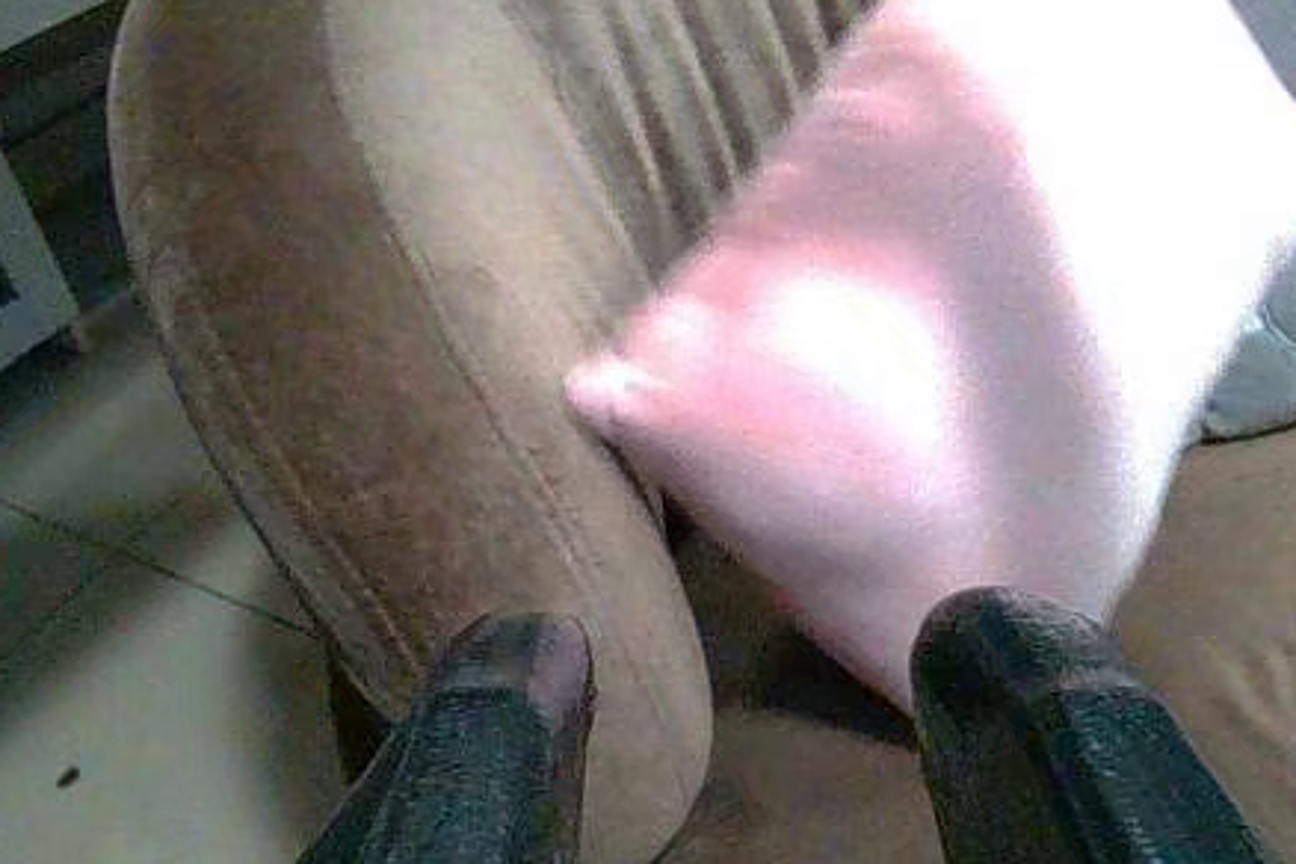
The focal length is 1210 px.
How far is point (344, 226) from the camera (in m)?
0.419
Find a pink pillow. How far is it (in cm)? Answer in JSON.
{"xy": [921, 380], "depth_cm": 48.0}
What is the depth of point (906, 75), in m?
0.489
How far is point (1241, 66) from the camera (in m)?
0.575
